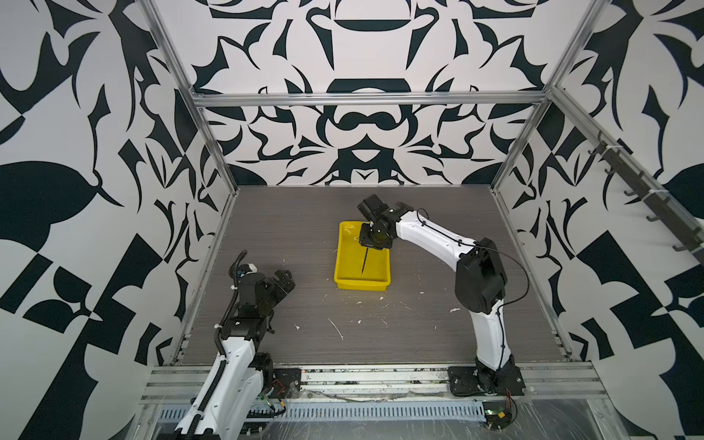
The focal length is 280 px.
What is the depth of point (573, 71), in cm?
86.3
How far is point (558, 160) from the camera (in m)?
0.910
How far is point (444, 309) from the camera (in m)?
0.888
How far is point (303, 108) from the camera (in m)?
0.998
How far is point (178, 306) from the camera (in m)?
0.899
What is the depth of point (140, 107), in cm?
74.4
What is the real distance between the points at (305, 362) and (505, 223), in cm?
92.9
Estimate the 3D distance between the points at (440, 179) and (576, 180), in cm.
51.4
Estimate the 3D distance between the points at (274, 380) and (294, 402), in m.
0.077
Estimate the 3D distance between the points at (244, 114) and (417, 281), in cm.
85.9
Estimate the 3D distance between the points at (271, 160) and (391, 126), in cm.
51.3
